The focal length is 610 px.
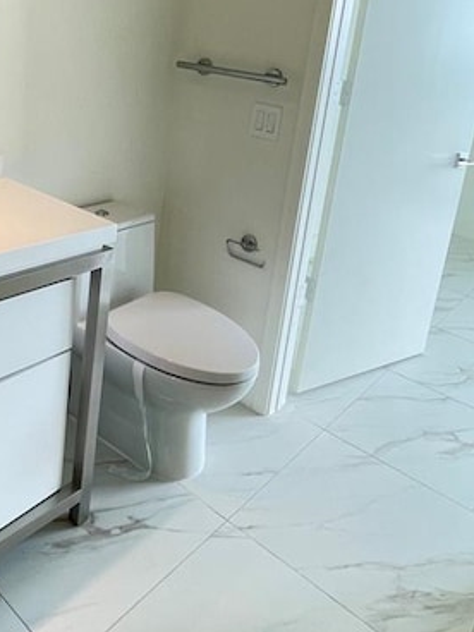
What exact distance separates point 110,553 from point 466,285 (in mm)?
2798

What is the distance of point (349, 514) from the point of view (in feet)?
6.67

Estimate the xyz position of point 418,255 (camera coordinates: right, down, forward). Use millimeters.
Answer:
(716, -279, 2623)

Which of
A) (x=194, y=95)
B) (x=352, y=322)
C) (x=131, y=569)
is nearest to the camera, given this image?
(x=131, y=569)

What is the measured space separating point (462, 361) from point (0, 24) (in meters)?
2.40

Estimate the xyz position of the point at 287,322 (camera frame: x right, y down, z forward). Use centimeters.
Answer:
(16, -1, 222)

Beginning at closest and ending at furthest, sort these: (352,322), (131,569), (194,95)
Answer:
1. (131,569)
2. (194,95)
3. (352,322)

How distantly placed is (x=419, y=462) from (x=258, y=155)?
3.74ft

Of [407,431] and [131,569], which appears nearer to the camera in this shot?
[131,569]

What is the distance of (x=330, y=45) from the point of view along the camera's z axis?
70.8 inches

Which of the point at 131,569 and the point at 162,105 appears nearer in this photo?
the point at 131,569

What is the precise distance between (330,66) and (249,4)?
13.8 inches

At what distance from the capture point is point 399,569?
189 centimetres

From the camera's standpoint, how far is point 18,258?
1.19 metres

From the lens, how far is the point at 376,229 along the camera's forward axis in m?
2.36

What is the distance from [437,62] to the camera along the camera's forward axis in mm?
2220

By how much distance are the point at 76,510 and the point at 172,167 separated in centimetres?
118

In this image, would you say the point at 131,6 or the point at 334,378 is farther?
the point at 334,378

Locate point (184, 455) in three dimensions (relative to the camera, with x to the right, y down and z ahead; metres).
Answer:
(-0.17, 0.38, 1.96)

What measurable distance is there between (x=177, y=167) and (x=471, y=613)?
1513mm

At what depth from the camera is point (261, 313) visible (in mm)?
2216

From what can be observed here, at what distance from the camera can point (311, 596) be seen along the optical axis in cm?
176

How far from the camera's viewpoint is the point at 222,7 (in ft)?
6.34
